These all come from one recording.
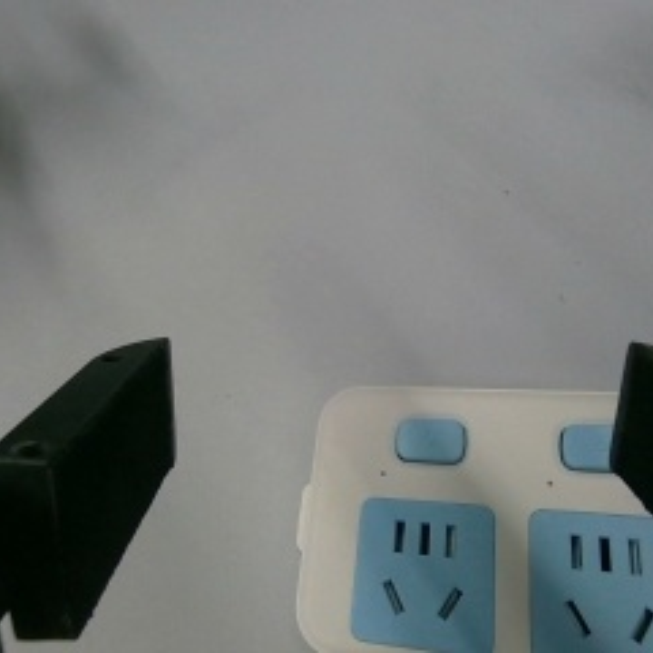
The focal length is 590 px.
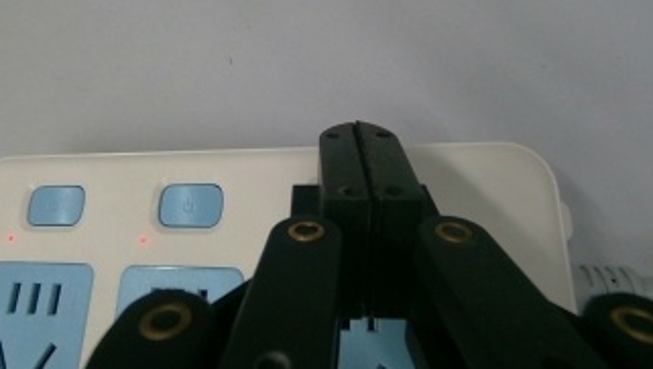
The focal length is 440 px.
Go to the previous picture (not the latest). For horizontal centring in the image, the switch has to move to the left.
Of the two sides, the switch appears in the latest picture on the left.
